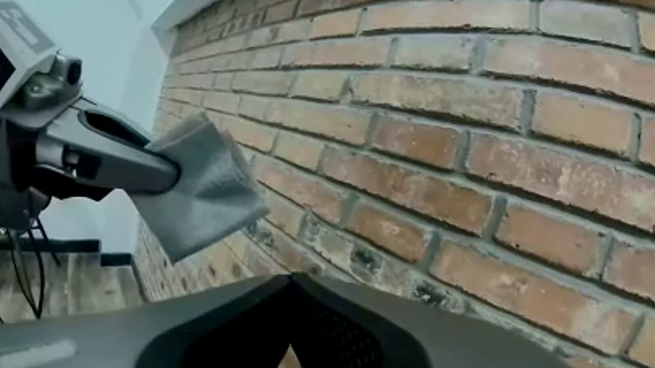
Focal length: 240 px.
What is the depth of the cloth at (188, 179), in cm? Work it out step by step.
Actual span ≈ 9.5 cm
Edges: (164, 135), (220, 238)
Apparent span = √((220 - 164)² + (238 - 135)²) = 117 px
Depth = focal length × actual span / apparent span = 240 × 9.5 / 117 = 19.5 cm
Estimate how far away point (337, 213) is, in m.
0.35
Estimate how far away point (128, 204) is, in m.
1.25
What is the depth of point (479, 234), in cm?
21.7
